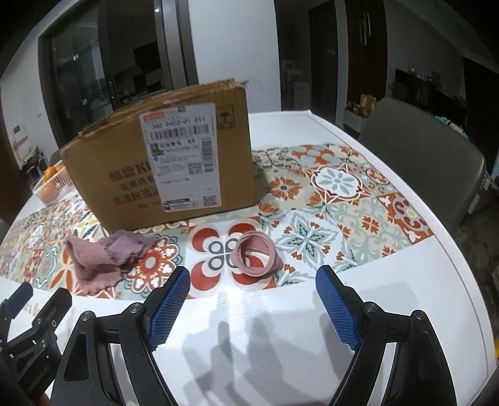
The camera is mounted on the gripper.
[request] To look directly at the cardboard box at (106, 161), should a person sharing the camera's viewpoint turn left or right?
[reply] Left.
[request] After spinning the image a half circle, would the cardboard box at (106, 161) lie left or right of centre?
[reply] Right.
